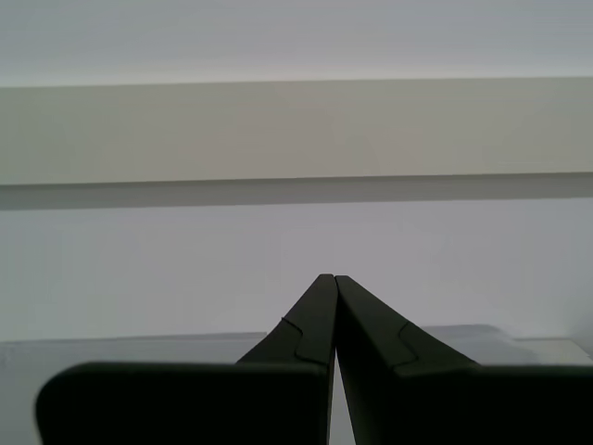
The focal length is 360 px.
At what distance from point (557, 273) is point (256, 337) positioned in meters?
0.445

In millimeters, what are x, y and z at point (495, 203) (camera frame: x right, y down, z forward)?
(254, -28, 473)

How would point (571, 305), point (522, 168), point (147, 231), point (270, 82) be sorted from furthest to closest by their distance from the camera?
point (571, 305) → point (147, 231) → point (522, 168) → point (270, 82)

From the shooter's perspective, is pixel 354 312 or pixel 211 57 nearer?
pixel 354 312

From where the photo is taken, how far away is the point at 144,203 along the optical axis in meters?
0.460

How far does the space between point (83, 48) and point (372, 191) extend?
36.7cm

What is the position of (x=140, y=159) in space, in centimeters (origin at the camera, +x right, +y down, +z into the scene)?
(-18.2, -7.3, 40.2)

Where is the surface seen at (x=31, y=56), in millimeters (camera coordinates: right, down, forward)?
(-295, -183, 388)

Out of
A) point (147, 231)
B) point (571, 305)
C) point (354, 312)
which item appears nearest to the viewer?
point (354, 312)

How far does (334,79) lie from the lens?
1.233 feet

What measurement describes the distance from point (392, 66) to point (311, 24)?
0.099m

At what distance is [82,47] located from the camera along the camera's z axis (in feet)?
1.266

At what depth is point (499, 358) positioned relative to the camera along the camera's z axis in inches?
19.43

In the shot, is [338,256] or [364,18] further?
[338,256]

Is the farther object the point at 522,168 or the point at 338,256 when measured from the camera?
the point at 338,256

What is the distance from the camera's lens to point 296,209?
1.537 ft

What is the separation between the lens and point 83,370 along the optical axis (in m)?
0.035

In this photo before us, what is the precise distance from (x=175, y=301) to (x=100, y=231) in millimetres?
138

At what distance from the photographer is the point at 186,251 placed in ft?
1.592

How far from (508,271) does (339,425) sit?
1.026 feet

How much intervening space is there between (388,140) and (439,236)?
0.543 ft

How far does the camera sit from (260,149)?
40.3cm

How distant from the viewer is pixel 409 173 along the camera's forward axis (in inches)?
16.48
